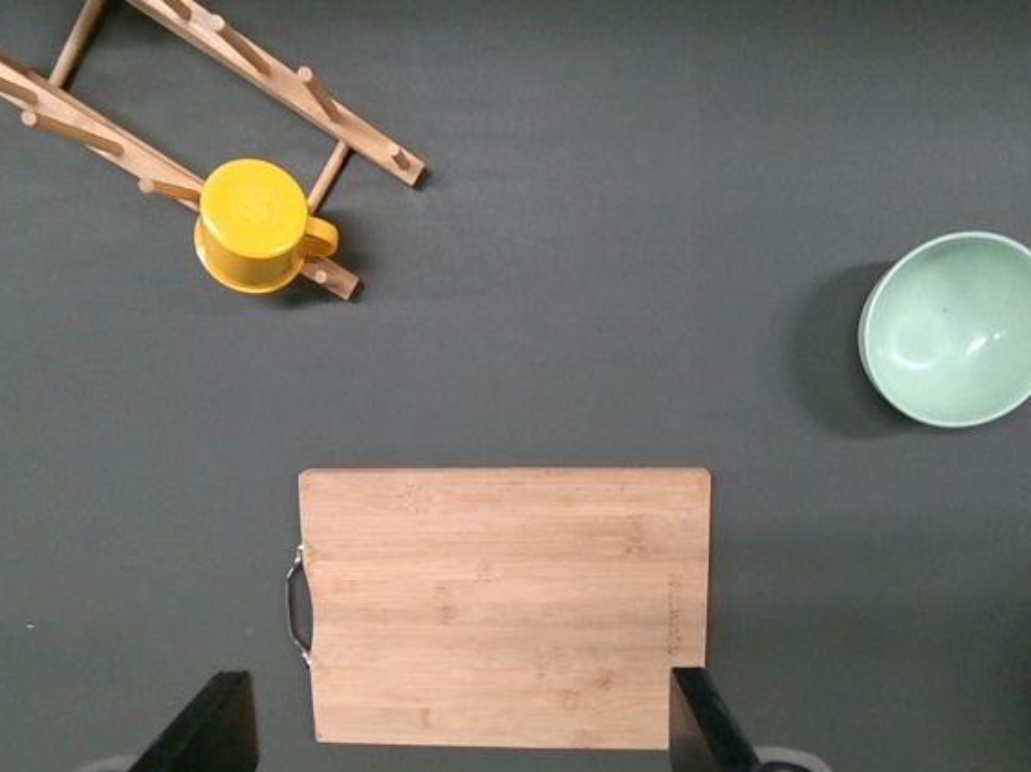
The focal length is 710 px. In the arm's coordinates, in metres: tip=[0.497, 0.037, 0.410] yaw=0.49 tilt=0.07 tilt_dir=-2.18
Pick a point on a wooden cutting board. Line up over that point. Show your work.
Wooden cutting board: at (500, 608)
Spot straight below the gripper: (531, 460)
Offset right in the image ~ -0.026 m
Offset up in the image ~ -0.121 m
Image right, in the arm's axes = (cos(yaw), sin(yaw)) = (cos(0.49), sin(0.49)) = (0.882, 0.471)
Image up, in the arm's axes = (-sin(yaw), cos(yaw)) = (-0.471, 0.882)
Move = offset right * image right + offset up * image up = -0.026 * (0.882, 0.471) + (-0.121) * (-0.471, 0.882) = (0.034, -0.119) m
Goal = tip + move = (0.497, 0.037) + (0.034, -0.119) = (0.531, -0.082) m
Distance to move = sqrt(0.034**2 + (-0.119)**2) = 0.124 m
Lined up to begin with (within 0.02 m)? 0.124 >= 0.02, so no
